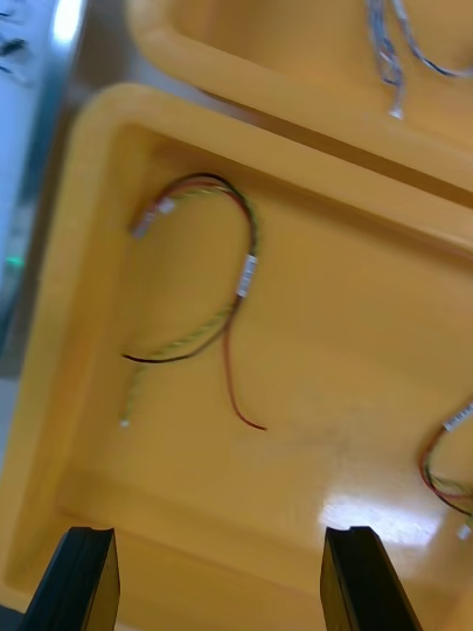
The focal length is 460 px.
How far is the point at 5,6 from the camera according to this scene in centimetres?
22.6

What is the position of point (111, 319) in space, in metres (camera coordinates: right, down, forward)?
(-0.076, 0.002, 0.279)

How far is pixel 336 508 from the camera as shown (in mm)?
317

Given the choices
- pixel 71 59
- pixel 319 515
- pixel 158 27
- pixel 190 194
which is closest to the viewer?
pixel 158 27

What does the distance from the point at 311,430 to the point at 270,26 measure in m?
0.23

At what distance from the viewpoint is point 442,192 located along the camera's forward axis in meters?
0.19

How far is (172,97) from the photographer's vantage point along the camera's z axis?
17.9 centimetres

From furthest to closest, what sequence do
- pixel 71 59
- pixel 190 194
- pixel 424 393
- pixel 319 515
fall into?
pixel 319 515 → pixel 424 393 → pixel 190 194 → pixel 71 59

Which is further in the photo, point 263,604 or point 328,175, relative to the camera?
point 263,604

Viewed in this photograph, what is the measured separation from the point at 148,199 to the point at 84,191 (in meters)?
0.07

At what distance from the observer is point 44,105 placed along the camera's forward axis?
8.67 inches

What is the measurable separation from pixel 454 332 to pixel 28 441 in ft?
0.81

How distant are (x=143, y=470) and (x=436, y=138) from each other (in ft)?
0.86

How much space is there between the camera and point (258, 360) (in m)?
0.28

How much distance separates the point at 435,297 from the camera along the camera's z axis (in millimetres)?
267

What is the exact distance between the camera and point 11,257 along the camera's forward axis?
0.813 feet

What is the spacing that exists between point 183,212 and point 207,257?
2.9cm

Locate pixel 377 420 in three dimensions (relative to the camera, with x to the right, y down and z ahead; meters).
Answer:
(0.089, 0.066, 0.294)

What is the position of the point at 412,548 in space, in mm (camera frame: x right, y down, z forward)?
(123, 163, 324)

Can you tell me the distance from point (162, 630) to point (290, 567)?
0.331ft

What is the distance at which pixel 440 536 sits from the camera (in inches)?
12.58

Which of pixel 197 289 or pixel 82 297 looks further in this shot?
pixel 197 289

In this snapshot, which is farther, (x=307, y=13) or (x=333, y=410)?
(x=333, y=410)
